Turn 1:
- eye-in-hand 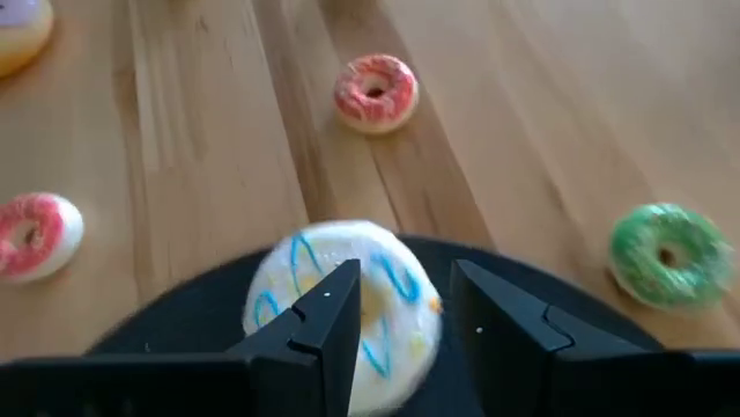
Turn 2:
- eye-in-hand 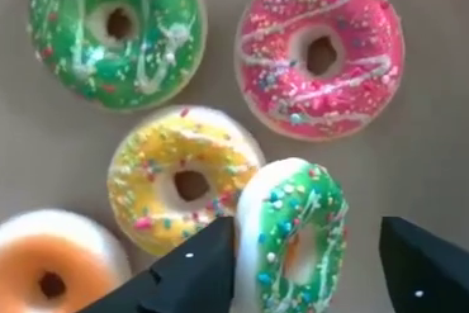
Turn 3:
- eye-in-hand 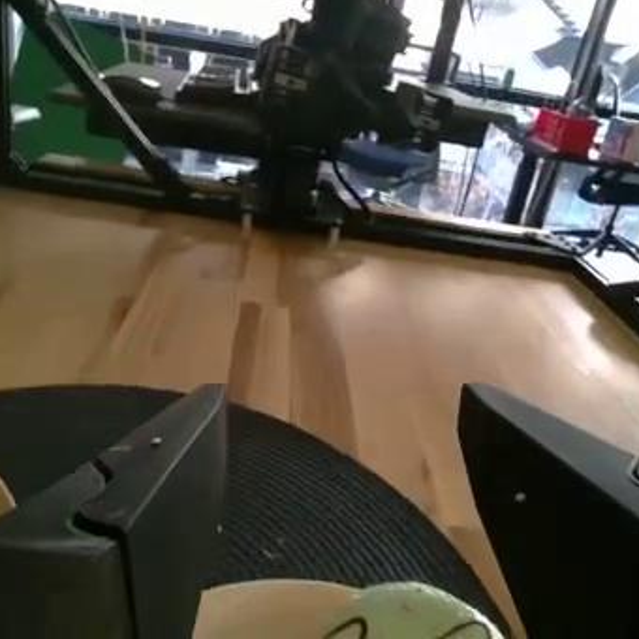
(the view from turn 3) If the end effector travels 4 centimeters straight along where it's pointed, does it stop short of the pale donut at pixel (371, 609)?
yes

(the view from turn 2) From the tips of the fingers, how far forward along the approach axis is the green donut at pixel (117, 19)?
About 2.7 centimeters.

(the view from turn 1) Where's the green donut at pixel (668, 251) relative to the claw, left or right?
The green donut at pixel (668, 251)? right.

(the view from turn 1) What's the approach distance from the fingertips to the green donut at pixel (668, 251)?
4.9 centimeters more.

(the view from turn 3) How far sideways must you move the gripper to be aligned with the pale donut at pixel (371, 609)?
Should be 1.6 centimeters to the right.

